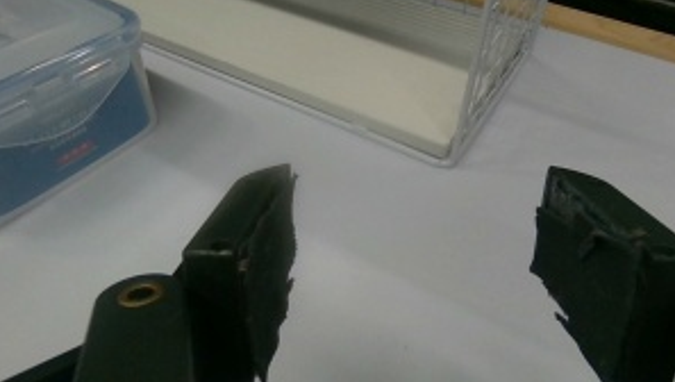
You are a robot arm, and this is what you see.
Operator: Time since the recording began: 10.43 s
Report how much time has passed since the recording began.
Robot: 10.43 s have passed since the recording began.
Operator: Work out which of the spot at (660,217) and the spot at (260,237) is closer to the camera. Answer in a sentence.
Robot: Of the spot at (260,237) and the spot at (660,217), the one nearer the lens is the spot at (260,237).
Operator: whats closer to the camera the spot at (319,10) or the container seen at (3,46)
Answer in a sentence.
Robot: Between the spot at (319,10) and the container seen at (3,46), the one that comes first in depth is the container seen at (3,46).
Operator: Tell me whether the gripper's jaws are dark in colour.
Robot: Yes, the gripper's jaws are dark.
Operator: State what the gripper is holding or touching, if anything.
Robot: Nothing
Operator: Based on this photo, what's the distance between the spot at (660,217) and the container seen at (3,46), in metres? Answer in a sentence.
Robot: Going straight from the spot at (660,217) to the container seen at (3,46) covers 0.338 metres.
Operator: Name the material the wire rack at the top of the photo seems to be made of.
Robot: Metal wire
